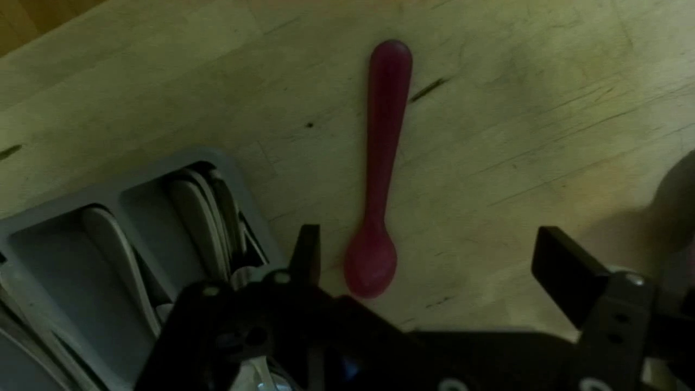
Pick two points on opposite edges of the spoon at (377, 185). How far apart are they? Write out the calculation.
Actual span: about 15.7 cm
Edges: (367, 299), (390, 39)
Apparent span = sqrt((390 - 367)^2 + (299 - 39)^2) = 261 px
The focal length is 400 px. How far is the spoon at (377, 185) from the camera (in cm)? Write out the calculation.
Distance from the camera = focal length * actual span / apparent span = 400 * 15.7 / 261 = 24.1 cm
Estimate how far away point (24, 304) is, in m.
0.227
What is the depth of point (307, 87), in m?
0.212
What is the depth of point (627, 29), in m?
0.206
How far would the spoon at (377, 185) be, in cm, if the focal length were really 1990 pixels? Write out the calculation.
Distance from the camera = focal length * actual span / apparent span = 1990 * 15.7 / 261 = 119.7 cm
